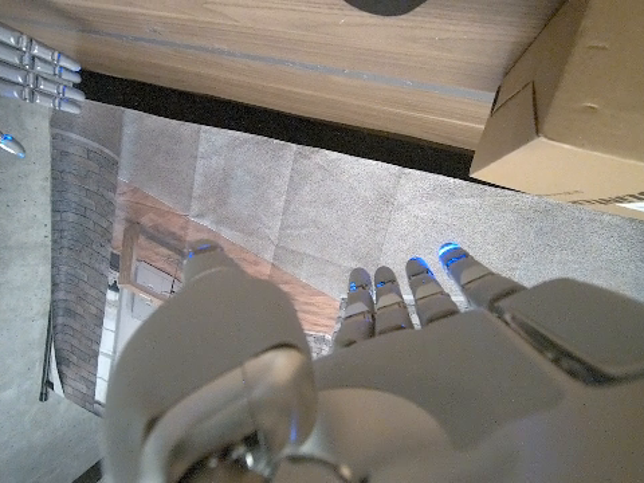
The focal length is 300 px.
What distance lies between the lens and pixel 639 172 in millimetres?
165

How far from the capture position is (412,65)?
31.7cm

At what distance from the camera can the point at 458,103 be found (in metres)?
0.378

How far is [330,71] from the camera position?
1.256 feet

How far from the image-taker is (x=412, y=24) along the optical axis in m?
0.252

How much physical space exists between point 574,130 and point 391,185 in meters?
0.405

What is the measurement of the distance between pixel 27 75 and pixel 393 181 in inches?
23.48

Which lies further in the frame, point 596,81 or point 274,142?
point 274,142

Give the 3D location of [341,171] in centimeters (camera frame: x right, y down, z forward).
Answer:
(3.6, -12.5, 58.7)

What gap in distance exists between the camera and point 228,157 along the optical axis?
2.139 ft

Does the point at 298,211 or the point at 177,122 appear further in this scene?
the point at 177,122

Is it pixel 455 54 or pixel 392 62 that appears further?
pixel 392 62

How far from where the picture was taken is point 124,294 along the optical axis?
763 mm

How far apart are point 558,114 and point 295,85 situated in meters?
0.383

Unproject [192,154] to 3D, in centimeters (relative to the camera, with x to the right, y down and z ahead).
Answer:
(-29.6, -18.0, 67.5)

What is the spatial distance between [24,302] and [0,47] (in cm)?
81.9

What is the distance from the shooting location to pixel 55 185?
80.9 cm
